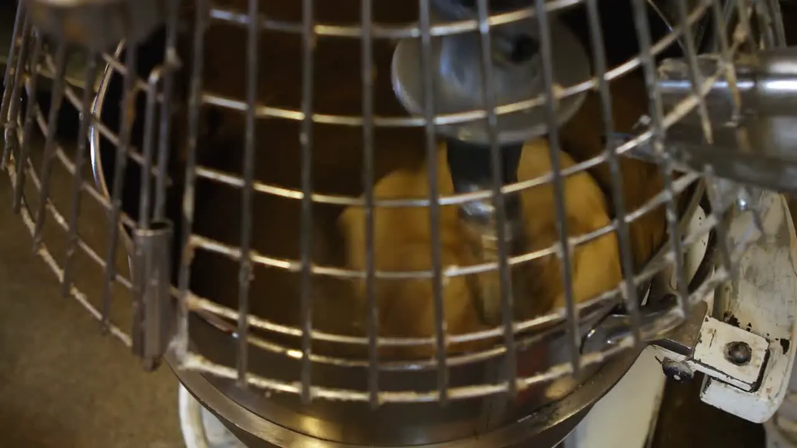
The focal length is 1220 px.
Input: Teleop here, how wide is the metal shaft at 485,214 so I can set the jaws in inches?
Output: 2.2 in
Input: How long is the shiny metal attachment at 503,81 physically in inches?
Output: 5.8 in
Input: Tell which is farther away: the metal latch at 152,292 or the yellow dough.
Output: The yellow dough
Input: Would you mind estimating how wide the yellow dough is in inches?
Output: 9.9 in
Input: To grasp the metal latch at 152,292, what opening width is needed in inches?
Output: 1.0 in
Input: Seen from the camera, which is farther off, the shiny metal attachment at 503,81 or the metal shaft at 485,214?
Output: The metal shaft
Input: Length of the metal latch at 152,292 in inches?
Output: 3.9 in
